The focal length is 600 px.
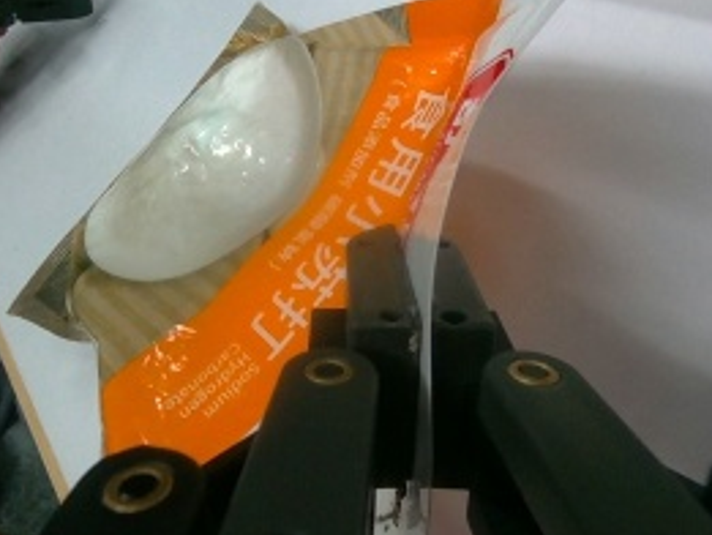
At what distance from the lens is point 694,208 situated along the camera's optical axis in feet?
0.44

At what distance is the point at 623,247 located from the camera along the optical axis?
0.452 feet

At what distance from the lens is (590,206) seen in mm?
146

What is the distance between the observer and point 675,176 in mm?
139

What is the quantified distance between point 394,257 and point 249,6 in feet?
0.69

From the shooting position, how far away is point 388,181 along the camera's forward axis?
0.13m

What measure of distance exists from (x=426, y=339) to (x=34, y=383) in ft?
0.65

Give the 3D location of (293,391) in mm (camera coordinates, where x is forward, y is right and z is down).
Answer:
(69, -7, 14)

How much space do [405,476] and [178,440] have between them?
0.05 meters

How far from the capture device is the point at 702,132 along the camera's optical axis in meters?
0.14

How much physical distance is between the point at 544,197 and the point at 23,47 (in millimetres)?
384

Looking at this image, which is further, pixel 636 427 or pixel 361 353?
pixel 636 427

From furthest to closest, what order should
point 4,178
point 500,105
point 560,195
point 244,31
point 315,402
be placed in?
point 4,178 → point 244,31 → point 500,105 → point 560,195 → point 315,402

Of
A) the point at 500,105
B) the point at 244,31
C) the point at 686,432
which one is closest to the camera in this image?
the point at 686,432

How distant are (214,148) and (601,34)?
0.373 ft

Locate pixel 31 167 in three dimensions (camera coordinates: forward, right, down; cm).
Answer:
(30.2, -16.9, -5.2)

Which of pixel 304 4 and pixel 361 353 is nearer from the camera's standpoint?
pixel 361 353

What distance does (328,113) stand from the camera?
162mm

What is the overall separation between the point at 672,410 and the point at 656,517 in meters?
0.08

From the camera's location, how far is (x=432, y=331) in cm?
8.0

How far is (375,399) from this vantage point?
0.224 ft

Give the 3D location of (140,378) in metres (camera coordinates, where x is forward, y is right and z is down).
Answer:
(0.146, -0.054, 0.027)

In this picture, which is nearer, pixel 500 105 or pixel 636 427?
pixel 636 427
